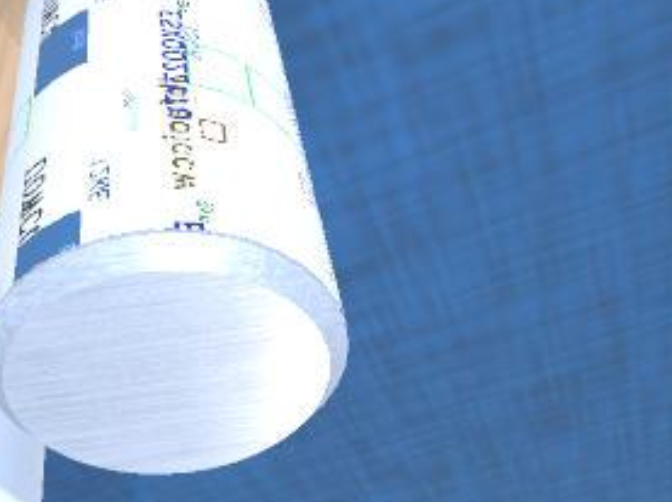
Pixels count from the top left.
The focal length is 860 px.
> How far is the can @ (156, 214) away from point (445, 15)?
Approx. 6 in
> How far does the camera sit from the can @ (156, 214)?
Approx. 5 in
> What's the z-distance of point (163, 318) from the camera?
Approx. 5 in
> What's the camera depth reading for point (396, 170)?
Approx. 11 in
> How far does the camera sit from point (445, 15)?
Approx. 10 in
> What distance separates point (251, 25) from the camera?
Approx. 8 in
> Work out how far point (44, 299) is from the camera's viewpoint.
Approx. 5 in
